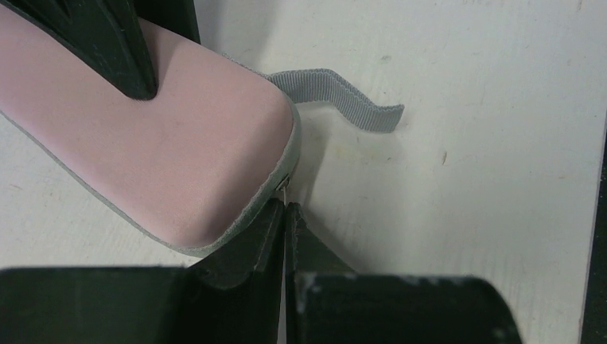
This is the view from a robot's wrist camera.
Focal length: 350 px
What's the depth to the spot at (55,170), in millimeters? 195 millimeters
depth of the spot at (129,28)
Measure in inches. 4.6 inches
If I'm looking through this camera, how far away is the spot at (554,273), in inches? 5.0 inches
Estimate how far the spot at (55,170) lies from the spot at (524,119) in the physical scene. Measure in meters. 0.244 meters
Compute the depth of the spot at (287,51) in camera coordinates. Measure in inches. 7.2 inches
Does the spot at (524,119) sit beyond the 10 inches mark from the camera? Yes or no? no
